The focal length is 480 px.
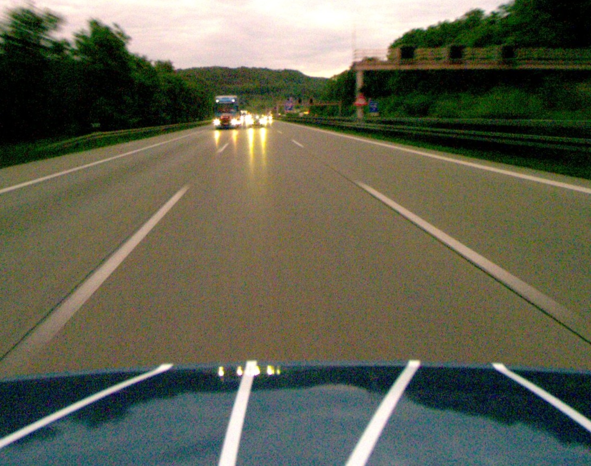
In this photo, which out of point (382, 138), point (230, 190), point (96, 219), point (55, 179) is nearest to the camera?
point (96, 219)

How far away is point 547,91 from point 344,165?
182ft

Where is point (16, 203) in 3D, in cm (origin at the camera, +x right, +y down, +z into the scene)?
(-562, -55, 935)

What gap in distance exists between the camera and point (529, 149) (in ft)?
43.7

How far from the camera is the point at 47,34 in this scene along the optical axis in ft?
84.8

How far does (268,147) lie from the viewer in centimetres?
2351

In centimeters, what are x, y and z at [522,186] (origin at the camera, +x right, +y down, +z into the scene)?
(477, -106, 1073)

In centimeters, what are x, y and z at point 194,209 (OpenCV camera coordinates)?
(-183, -42, 863)

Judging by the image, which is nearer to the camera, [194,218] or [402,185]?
[194,218]

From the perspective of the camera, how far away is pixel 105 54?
3536 centimetres

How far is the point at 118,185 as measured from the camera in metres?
11.6

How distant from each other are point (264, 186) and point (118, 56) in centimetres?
3159

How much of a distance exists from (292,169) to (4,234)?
8683mm

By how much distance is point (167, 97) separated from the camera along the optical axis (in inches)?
2633

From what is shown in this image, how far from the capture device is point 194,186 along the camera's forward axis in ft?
37.2

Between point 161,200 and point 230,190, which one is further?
point 230,190

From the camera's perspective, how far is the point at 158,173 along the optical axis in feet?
45.2

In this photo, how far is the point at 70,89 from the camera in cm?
3386

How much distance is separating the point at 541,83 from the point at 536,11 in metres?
14.8

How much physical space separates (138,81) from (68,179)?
125 feet

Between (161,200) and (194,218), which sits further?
(161,200)

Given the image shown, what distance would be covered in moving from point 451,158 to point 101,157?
45.6ft

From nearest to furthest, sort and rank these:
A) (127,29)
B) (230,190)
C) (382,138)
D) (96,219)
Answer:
(96,219), (230,190), (382,138), (127,29)
